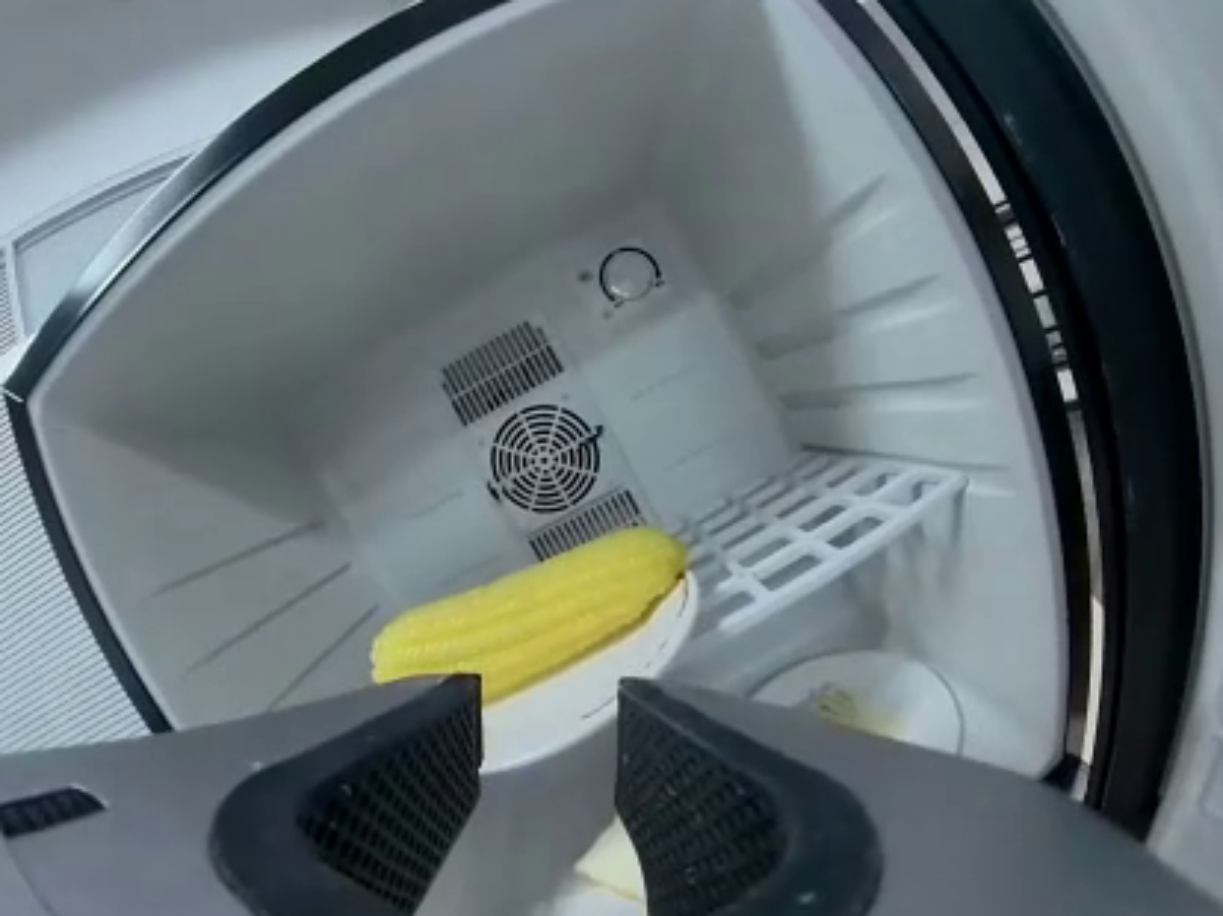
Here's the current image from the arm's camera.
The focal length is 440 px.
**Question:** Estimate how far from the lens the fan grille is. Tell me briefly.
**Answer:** 318 millimeters from the camera.

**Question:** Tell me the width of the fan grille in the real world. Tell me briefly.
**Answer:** I'd put it at 80 millimeters.

